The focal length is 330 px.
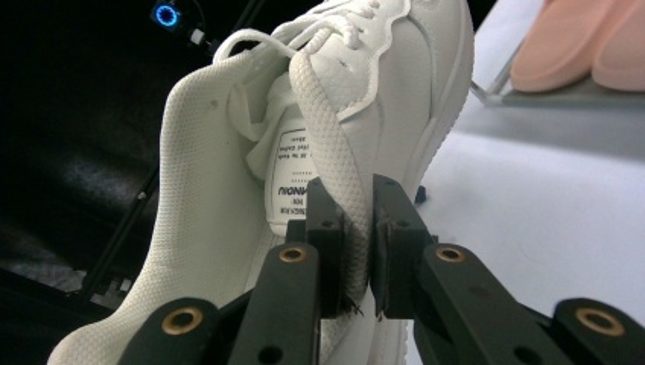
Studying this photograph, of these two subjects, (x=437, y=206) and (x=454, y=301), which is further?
(x=437, y=206)

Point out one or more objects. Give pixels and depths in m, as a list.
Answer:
- white sneaker (335, 152): 0.088 m

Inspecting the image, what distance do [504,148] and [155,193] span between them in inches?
42.20

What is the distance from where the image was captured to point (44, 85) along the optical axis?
1.000 metres

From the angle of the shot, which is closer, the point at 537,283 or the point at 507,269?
the point at 537,283

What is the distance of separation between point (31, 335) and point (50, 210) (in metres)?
0.382

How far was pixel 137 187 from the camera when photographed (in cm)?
112.3

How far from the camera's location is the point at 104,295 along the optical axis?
1.183 metres

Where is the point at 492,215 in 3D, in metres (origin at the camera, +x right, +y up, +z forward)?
(0.165, -0.032, 0.319)

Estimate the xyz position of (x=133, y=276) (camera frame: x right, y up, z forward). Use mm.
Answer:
(-691, -345, 1204)

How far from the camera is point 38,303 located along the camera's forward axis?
1.023m

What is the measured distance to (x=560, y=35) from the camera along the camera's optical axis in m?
0.313

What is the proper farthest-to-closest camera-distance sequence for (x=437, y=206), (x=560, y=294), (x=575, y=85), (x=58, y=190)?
(x=58, y=190), (x=437, y=206), (x=575, y=85), (x=560, y=294)

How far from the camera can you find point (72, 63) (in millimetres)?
1001

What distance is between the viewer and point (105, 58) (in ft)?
3.339

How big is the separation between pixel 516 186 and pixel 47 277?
142.9cm

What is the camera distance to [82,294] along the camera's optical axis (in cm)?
114.6

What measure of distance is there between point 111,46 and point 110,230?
1.990ft
